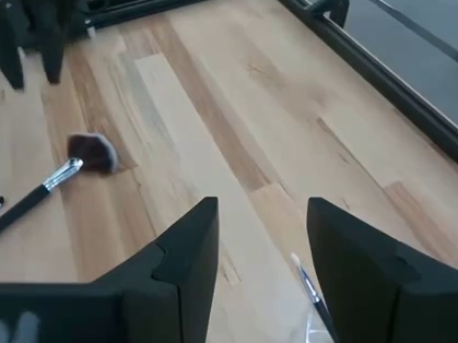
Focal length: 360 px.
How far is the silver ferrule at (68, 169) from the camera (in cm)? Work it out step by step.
True size ≈ 4.5 cm
Endpoints: (47, 188), (80, 159)
Size in the image = √((80 - 47)² + (188 - 159)²) = 44 px
Depth = focal length × true size / size in the image = 360 × 4.5 / 44 = 36.8 cm
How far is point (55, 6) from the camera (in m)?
0.242
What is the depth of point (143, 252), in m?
0.070
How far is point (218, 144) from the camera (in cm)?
41.2
